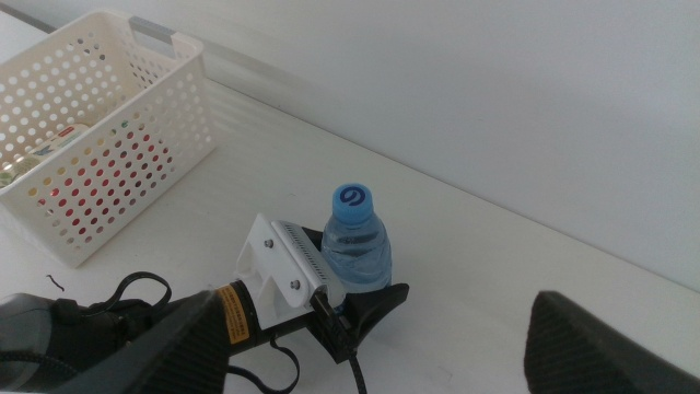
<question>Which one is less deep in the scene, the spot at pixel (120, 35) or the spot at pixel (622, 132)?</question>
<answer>The spot at pixel (622, 132) is closer.</answer>
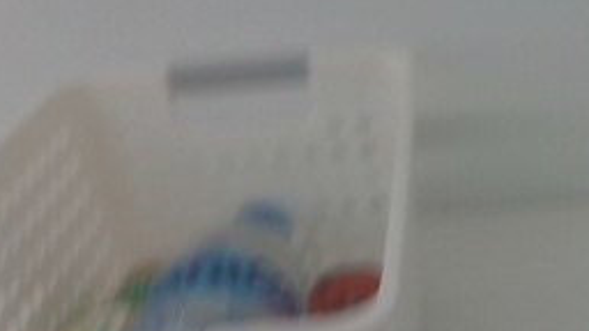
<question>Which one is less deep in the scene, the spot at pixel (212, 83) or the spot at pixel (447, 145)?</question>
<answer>The spot at pixel (212, 83) is closer.</answer>
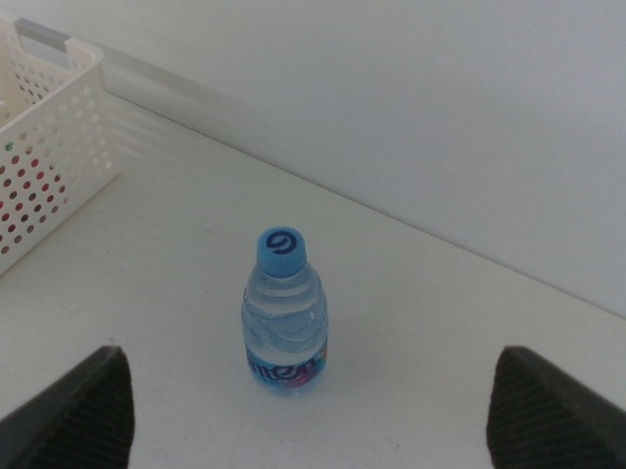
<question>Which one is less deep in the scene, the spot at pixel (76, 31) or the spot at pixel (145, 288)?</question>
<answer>The spot at pixel (145, 288) is closer.</answer>
